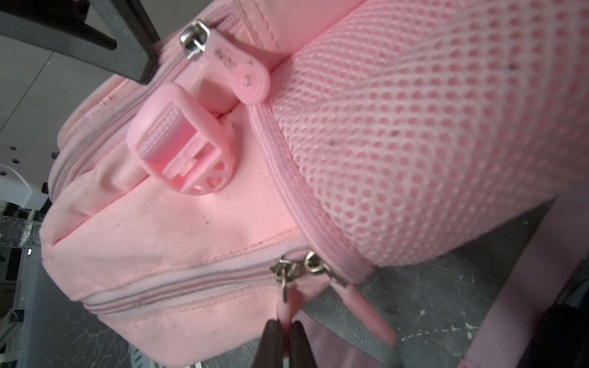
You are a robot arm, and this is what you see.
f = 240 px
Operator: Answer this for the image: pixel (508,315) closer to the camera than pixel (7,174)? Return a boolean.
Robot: true
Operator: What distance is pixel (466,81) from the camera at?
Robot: about 5.3cm
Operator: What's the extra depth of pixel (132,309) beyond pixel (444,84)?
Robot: about 7.1cm
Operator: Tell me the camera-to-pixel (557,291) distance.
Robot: about 17.1cm
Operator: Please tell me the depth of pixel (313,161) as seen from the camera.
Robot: about 6.9cm
